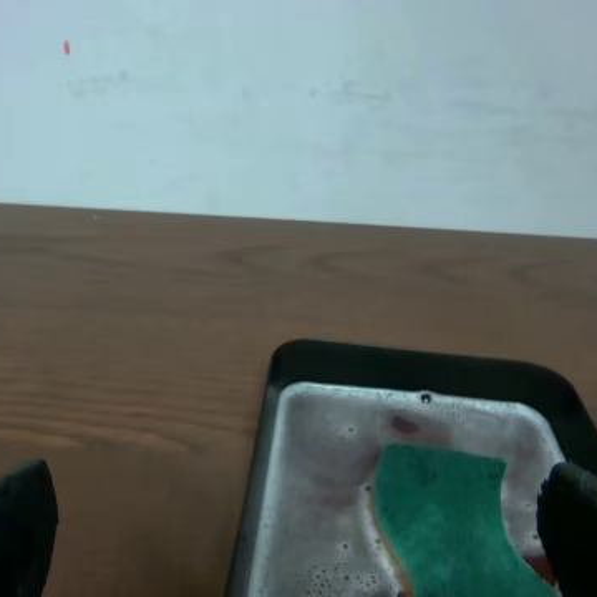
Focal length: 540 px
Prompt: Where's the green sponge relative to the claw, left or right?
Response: Right

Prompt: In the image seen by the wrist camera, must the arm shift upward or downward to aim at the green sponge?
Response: Down

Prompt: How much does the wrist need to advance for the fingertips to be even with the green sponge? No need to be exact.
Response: Approx. 12 cm

